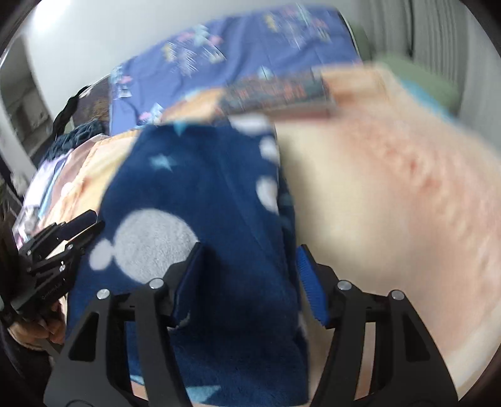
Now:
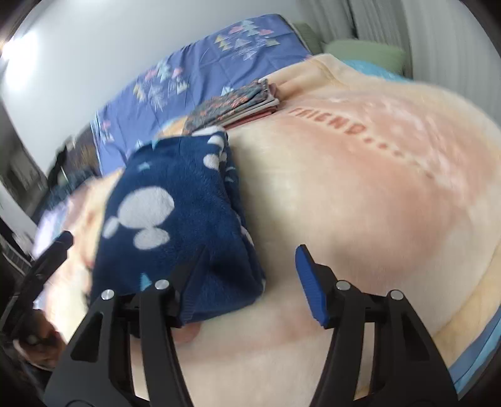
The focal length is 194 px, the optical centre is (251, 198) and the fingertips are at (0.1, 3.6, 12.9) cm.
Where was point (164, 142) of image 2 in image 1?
[194, 131]
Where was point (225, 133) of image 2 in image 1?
[275, 132]
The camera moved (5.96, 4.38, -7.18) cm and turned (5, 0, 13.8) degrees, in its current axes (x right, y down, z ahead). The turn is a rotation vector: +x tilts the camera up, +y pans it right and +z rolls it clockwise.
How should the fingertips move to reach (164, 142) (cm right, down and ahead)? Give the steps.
In image 1: (194, 131)
Lens distortion: too large to triangulate
Depth ~ 28.0 cm
Right of the camera ~ -14.0 cm
Down from the camera ~ -9.0 cm
Offset = (right, down, depth) - fingertips = (-14.0, -9.0, 28.0) - (0.1, 3.6, 12.9) = (-14.1, -12.6, 15.1) cm
Between the fingers? no
